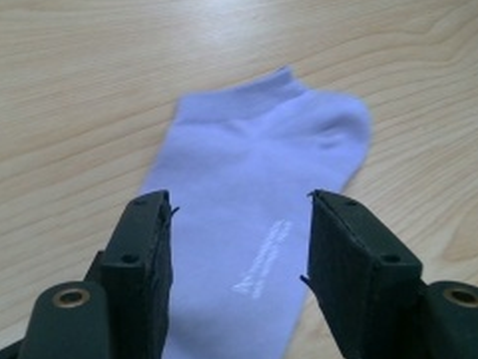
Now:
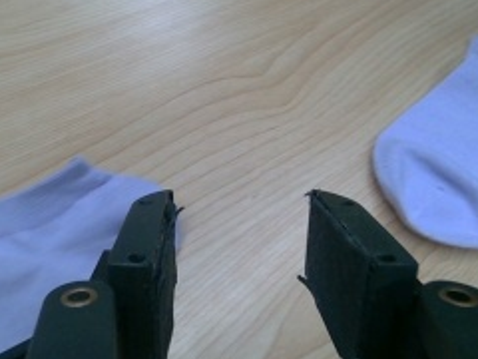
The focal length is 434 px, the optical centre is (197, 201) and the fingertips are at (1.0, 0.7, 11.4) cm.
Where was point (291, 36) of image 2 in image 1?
[449, 6]
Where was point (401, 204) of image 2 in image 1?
out of view
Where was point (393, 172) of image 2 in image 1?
out of view
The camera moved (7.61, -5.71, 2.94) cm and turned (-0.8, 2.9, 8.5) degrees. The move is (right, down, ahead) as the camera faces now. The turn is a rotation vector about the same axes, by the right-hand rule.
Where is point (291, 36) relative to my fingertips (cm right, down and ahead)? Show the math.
In image 1: (449, 6)
Lens distortion: small
Without the rotation = (449, 6) rotated by (0.8, -2.9, -8.5) degrees = (391, -29)
Parallax in x = 391 - 291 = 100 px
Pixels from centre = 391 - 197 = 194 px
Depth = (focal length · move right - pixels from centre · move ahead) / parallax = (434 · 7.61 - 194 · 2.94) / 100 = (3302.74 - 570.36) / 100 = 2732.38 / 100 = 27.3 cm
Right of the camera = (x - centre x) · depth / focal length = (291 - 197) · 27.3 / 434 = 5.9 cm
Down from the camera = (y - centre y) · depth / focal length = (36 - 201) · 27.3 / 434 = -10.4 cm
From the fingertips = (right, down, depth) - fingertips = (5.9, -10.4, 27.3) - (1.0, 0.7, 11.4) = (4.9, -11.1, 15.9) cm
Between the fingers? no
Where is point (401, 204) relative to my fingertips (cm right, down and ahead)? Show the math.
In image 1: out of view, so can't triangulate
Depth by eye ≈ 19.8 cm
Right of the camera = (x - centre x) · depth / focal length = (401 - 197) · 19.8 / 434 = 9.3 cm
Down from the camera = (y - centre y) · depth / focal length = (204 - 201) · 19.8 / 434 = 0.1 cm
From the fingertips = (right, down, depth) - fingertips = (9.3, 0.1, 19.8) - (1.0, 0.7, 11.4) = (8.3, -0.6, 8.4) cm
Between the fingers? no
